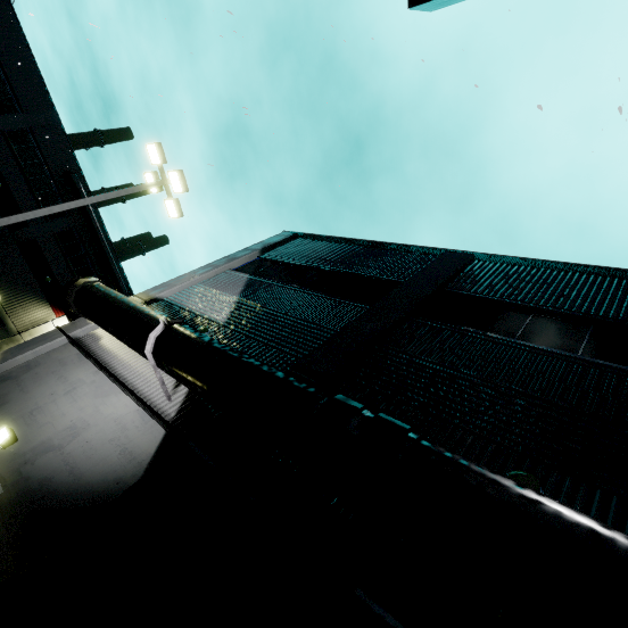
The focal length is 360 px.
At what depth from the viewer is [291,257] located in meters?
14.6

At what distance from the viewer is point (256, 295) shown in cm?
1183

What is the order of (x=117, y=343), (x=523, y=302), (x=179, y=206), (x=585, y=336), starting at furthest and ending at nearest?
(x=179, y=206)
(x=117, y=343)
(x=523, y=302)
(x=585, y=336)

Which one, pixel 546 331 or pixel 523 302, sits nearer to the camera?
pixel 546 331

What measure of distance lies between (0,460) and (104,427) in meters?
1.87

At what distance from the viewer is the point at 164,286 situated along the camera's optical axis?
13.2 m

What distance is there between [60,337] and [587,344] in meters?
13.5

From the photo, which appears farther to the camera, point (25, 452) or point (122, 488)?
point (25, 452)

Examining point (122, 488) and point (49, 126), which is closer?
point (122, 488)

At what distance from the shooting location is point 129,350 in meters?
9.78

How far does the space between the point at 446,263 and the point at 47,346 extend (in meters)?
12.1

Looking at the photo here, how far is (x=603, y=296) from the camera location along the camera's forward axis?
8.87 meters

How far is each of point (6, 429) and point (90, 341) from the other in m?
3.68

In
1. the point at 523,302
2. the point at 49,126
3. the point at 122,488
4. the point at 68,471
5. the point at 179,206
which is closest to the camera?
the point at 122,488

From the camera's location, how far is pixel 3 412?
810 cm

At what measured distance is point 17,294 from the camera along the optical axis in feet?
99.6

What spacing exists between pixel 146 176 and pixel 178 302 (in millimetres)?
4837

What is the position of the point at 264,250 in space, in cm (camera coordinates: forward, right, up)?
(1559, -215, 272)

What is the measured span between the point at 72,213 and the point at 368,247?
30.1 meters

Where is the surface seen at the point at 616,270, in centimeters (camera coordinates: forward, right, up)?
(947, 769, 112)

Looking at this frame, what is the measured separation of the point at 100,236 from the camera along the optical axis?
32879 millimetres

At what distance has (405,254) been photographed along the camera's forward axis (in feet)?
43.1

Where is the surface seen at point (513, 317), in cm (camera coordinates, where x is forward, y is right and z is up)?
(882, 476, -9)
